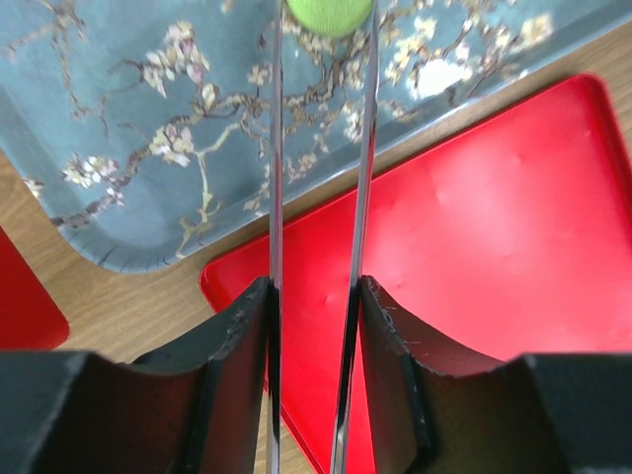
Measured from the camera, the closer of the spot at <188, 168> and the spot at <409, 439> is the spot at <409, 439>.
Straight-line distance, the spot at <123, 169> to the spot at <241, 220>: 77 millimetres.
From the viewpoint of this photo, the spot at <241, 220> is 211 millimetres away.
